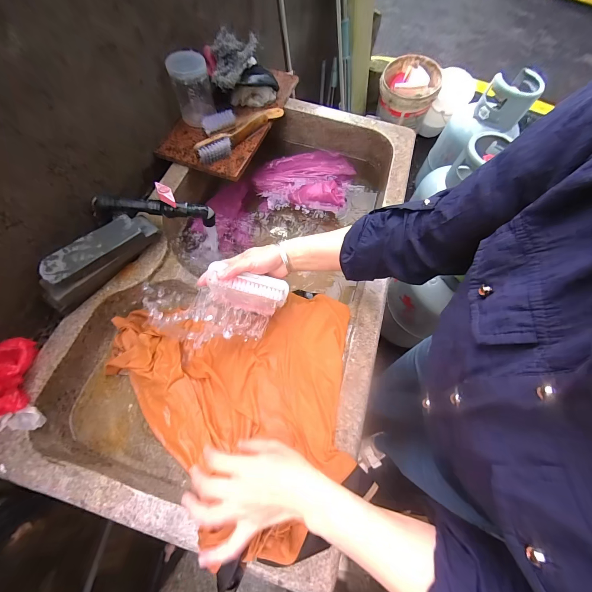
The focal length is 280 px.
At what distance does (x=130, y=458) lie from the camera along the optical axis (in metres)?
0.448

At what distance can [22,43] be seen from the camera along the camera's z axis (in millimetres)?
347

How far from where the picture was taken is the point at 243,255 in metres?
0.445

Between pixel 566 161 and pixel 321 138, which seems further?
pixel 321 138

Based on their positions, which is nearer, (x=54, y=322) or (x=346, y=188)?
(x=54, y=322)

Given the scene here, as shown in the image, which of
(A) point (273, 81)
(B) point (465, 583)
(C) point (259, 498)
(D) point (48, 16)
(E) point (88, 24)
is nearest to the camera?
(B) point (465, 583)

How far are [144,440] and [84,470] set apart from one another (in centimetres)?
8.7

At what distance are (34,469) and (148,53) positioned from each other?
2.466 ft

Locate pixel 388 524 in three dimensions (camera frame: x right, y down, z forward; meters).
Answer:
(0.093, 0.230, 0.278)

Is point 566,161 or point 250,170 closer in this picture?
point 566,161

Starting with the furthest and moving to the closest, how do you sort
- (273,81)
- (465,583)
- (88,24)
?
(273,81)
(88,24)
(465,583)

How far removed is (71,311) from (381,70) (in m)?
1.744

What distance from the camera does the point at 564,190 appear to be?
0.179m

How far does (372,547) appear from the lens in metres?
0.268

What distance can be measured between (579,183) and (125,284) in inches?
23.50

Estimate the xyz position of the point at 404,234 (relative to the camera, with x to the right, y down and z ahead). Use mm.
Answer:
(151, -85, 384)

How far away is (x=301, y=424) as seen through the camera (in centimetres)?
44.4

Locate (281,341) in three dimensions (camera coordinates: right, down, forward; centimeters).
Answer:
(-2.7, 8.3, 50.6)

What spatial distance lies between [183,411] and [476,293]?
0.450 metres

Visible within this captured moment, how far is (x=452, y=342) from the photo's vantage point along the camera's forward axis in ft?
0.900

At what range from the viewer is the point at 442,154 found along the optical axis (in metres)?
1.287

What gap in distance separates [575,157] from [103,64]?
2.076 ft

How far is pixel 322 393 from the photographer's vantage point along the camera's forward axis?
45.4 cm
